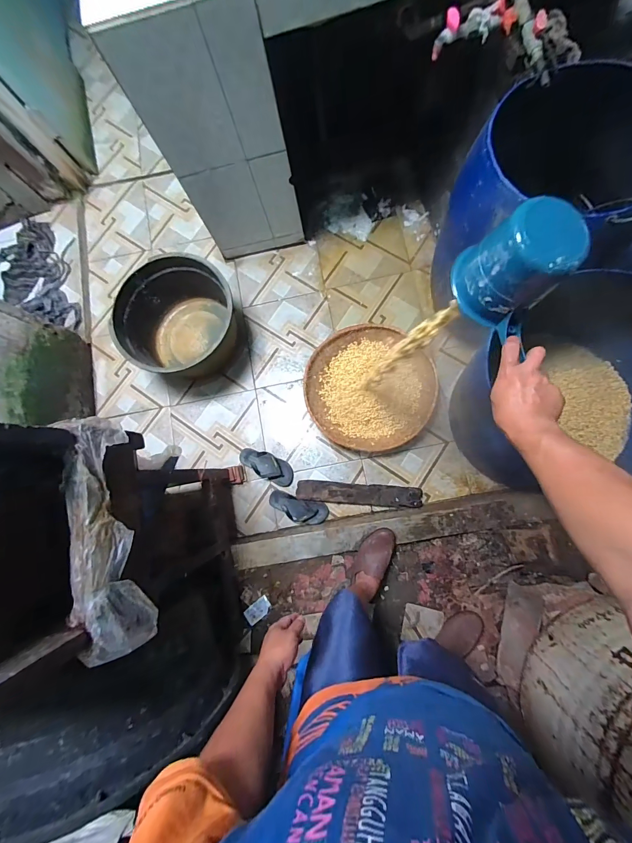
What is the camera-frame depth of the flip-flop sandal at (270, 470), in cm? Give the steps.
Edges: (240, 453), (293, 480)
Actual size parallel to the image plane ~ 25.9 cm
Apparent size = sqrt((293 - 240)**2 + (480 - 453)**2) = 59 px
Focal length ~ 340 px
Distance from the camera = focal length * actual size / apparent size = 340 * 25.9 / 59 = 149.3 cm
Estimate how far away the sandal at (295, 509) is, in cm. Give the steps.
Edges: (269, 500), (327, 518)
Actual size parallel to the image plane ~ 25.7 cm
Apparent size = sqrt((327 - 269)**2 + (518 - 500)**2) = 61 px
Distance from the camera = focal length * actual size / apparent size = 340 * 25.7 / 61 = 143.2 cm
